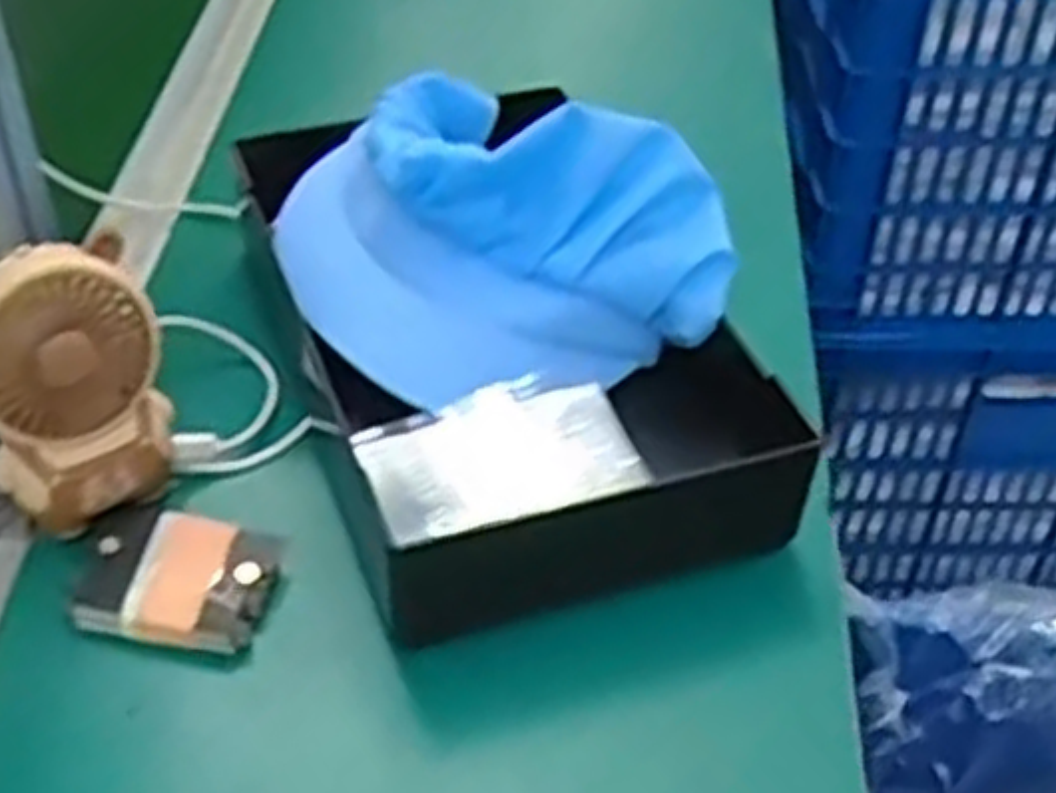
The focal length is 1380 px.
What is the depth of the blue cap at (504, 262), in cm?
57.9
